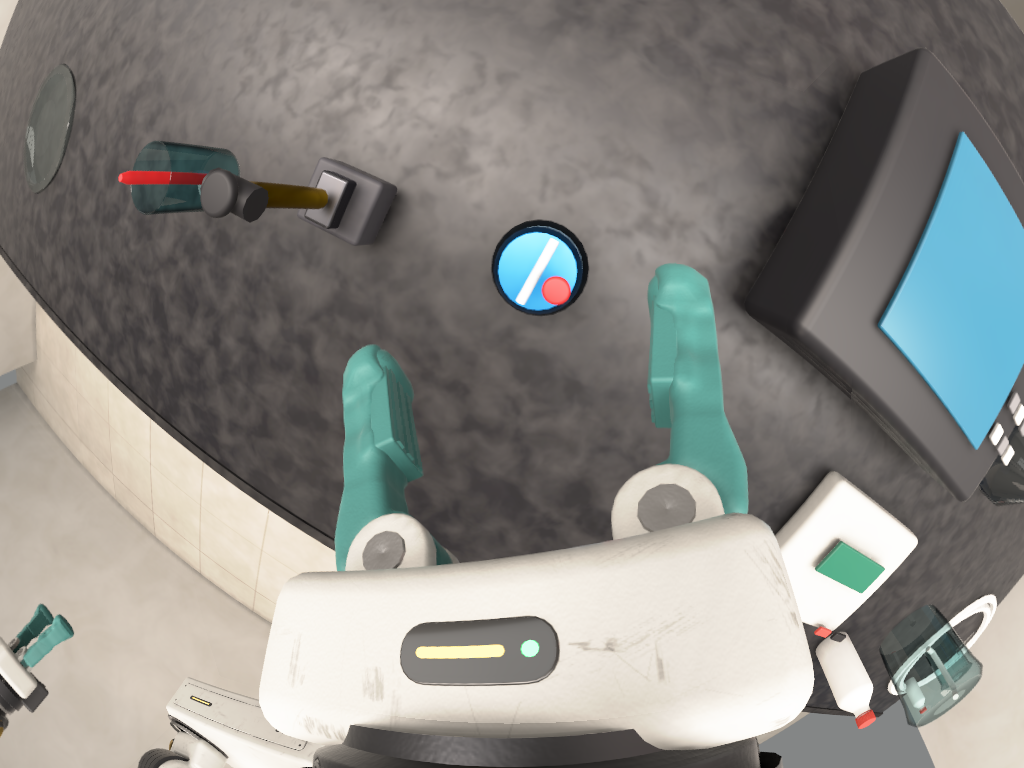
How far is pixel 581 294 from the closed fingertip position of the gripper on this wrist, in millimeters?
362

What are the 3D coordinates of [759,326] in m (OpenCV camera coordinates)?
(0.292, -0.068, 0.450)

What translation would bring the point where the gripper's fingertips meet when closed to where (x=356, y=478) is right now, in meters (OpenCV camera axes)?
(-0.037, 0.036, -0.031)

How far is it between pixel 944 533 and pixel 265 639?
10.513 feet

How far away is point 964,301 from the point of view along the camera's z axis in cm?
26.1

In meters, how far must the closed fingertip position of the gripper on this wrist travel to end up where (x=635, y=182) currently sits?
0.380

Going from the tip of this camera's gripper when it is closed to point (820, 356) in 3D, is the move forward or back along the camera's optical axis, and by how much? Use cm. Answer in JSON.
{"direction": "forward", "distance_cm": 20.2}

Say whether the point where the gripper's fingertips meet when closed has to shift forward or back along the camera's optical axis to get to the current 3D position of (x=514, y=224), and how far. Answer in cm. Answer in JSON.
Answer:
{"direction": "forward", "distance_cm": 32.6}

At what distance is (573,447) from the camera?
20.85 inches

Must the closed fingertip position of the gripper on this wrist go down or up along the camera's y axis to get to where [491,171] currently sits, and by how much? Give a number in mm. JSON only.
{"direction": "up", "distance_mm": 216}

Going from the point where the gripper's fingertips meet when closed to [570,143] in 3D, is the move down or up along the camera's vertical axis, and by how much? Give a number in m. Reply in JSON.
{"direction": "up", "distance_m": 0.243}

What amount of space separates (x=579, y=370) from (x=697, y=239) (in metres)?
0.203

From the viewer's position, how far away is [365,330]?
0.510 meters

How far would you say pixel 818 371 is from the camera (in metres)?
0.456

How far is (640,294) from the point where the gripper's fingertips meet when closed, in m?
0.373

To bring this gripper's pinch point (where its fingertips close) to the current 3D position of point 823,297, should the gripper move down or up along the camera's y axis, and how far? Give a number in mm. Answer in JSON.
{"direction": "up", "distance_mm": 60}

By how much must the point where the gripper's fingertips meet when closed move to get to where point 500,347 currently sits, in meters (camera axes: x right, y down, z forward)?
(-0.016, -0.028, 0.375)

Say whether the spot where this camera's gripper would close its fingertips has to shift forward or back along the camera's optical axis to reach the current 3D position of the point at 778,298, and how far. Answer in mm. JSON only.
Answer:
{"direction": "forward", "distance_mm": 239}

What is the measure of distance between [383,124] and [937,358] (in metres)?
0.655

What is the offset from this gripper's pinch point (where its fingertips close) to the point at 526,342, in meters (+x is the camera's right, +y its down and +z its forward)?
(0.014, -0.033, 0.370)
